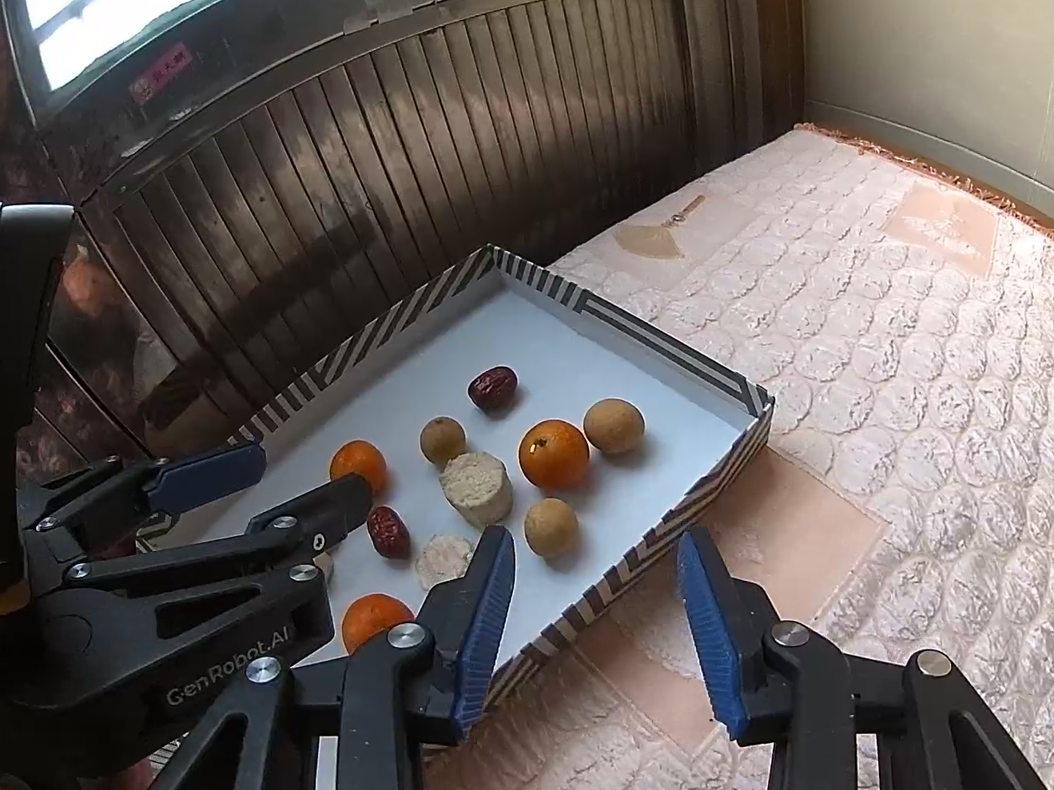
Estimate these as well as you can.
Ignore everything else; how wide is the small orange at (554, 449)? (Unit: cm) Approx. 3.2 centimeters
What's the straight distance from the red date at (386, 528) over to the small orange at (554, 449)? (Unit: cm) Approx. 9.2 centimeters
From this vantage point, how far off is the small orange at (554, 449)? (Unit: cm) Approx. 21.5 centimeters
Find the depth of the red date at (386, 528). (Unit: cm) Approx. 21.9 centimeters
